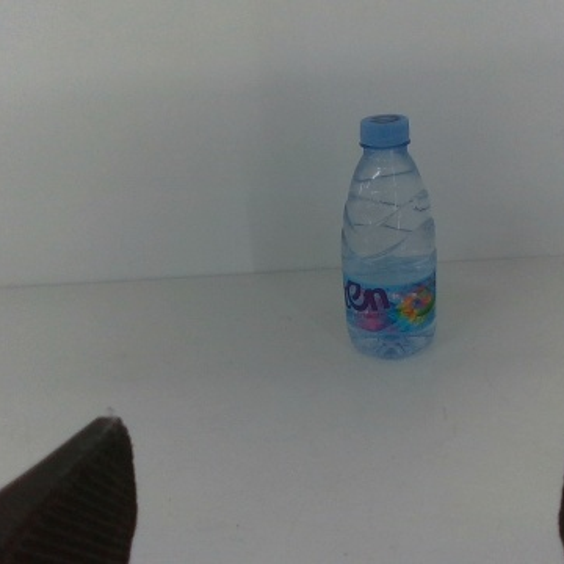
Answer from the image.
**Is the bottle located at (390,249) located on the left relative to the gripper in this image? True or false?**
false

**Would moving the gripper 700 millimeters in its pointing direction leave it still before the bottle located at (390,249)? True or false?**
false

